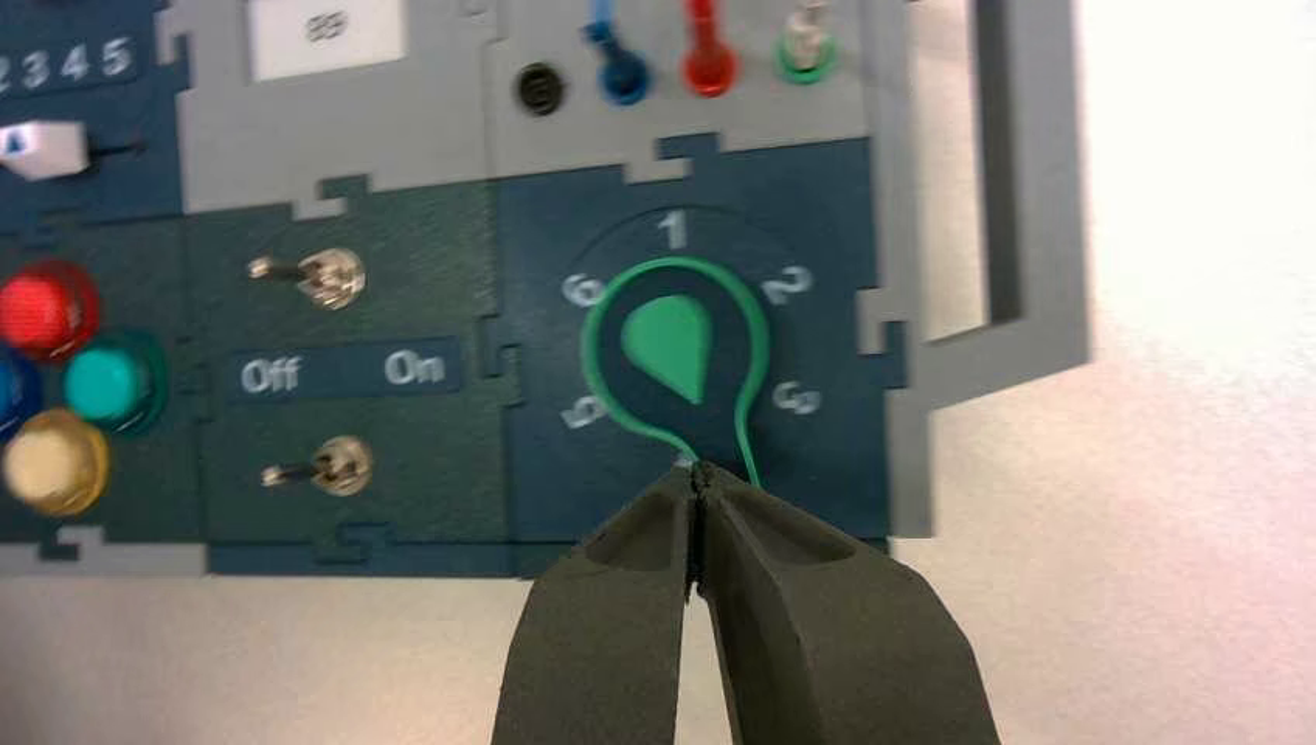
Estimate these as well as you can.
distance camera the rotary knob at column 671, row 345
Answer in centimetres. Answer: About 14.7 centimetres
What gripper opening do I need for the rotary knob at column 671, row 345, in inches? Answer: About 0.8 inches
